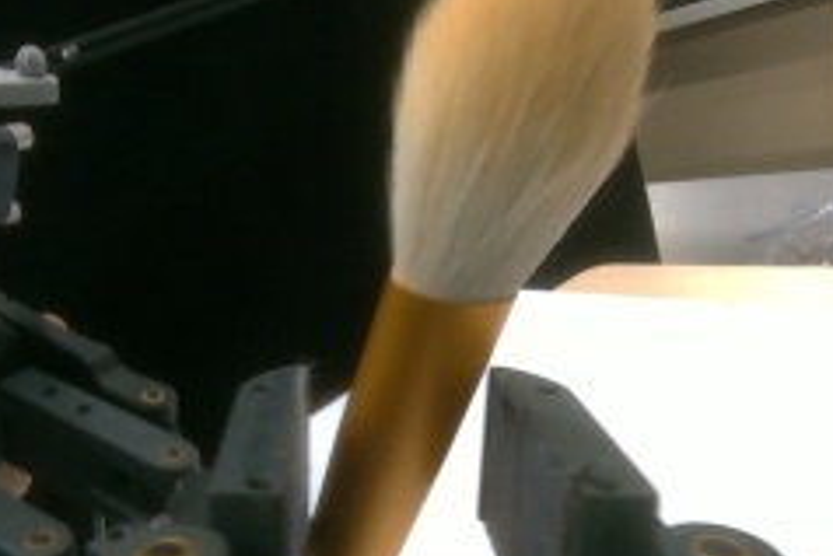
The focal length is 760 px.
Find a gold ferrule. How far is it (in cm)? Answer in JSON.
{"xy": [428, 347], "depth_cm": 8.4}
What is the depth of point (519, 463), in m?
0.085
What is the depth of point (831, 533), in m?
0.279
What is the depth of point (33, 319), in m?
0.176
